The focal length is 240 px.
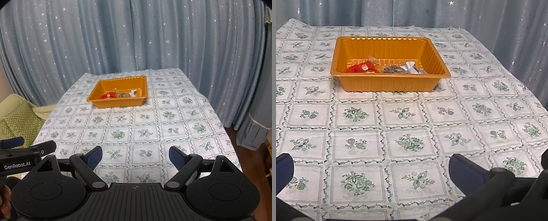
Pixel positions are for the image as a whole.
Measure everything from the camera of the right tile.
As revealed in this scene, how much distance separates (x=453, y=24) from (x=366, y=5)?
0.391 metres

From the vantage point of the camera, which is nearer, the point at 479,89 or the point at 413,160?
the point at 413,160

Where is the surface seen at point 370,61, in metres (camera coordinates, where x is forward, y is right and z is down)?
(0.620, -0.111, -0.130)

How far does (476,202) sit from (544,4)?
4.566ft

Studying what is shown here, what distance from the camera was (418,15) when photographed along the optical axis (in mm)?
994

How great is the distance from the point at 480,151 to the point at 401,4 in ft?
2.326

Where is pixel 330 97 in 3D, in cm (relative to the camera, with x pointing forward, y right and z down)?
(52.8, -18.8, -3.1)

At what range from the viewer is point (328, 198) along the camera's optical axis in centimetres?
33.6

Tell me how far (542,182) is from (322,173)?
14.15 inches

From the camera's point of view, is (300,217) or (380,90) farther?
(380,90)

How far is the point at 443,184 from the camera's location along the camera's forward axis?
0.390 metres

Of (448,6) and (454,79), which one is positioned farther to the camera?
(448,6)

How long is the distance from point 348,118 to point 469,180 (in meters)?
0.402

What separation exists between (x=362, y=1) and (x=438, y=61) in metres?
0.489

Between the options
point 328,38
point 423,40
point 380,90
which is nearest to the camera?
point 380,90

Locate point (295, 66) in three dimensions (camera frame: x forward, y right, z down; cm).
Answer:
(59.9, -32.5, -12.2)

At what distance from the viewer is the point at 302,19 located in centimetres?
85.2

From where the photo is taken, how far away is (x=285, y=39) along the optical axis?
0.720 metres

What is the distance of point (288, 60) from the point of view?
0.621 m

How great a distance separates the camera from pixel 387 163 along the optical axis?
40.9cm

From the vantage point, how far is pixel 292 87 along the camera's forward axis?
0.532m

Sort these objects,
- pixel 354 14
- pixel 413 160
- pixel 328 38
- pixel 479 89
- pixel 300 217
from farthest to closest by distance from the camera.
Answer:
pixel 354 14 → pixel 328 38 → pixel 479 89 → pixel 413 160 → pixel 300 217

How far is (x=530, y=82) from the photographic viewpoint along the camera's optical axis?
1435mm
